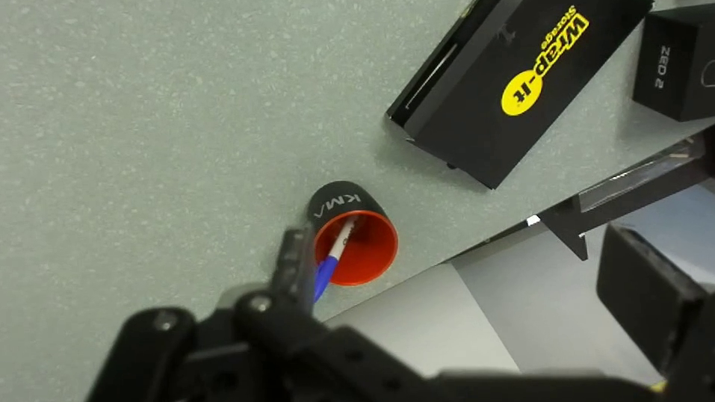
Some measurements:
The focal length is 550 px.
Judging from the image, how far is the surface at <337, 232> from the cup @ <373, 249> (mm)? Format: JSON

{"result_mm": 44}

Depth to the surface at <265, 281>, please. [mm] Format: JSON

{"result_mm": 650}

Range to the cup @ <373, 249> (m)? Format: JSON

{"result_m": 0.599}

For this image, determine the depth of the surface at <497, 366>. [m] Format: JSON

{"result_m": 1.040}

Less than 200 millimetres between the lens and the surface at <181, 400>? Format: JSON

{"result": true}

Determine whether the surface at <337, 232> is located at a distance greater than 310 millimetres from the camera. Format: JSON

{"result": true}

